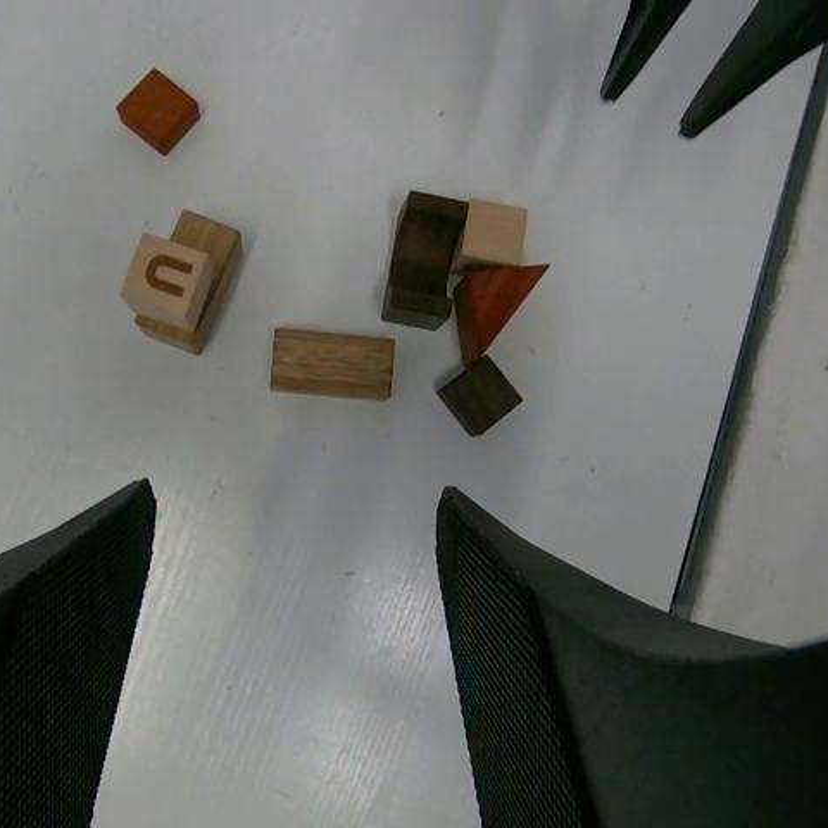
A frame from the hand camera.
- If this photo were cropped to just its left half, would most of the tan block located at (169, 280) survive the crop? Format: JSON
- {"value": "yes"}
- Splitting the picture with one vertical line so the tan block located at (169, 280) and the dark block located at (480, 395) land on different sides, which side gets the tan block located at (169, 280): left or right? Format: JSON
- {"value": "left"}
